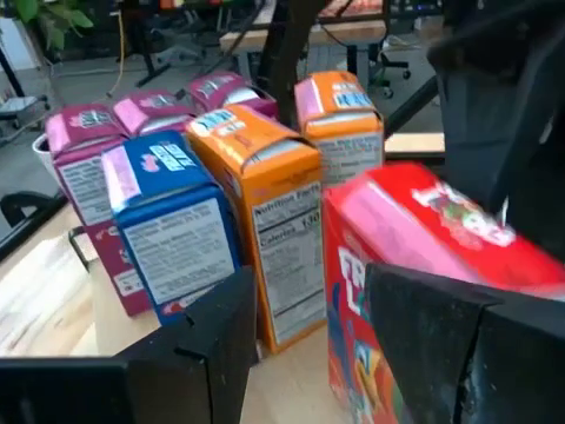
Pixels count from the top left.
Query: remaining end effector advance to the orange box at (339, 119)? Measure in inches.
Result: ~3.7 inches.
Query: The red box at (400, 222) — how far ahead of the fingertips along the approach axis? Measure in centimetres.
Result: ~0.8 centimetres.
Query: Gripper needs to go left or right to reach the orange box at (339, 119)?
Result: Right.
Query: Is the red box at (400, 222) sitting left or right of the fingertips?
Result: Right.
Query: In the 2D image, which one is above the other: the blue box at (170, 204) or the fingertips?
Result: The blue box at (170, 204).
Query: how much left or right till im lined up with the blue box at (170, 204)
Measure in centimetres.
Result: 5.1 centimetres left.
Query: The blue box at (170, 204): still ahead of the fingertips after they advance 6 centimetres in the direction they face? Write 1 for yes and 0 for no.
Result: 0
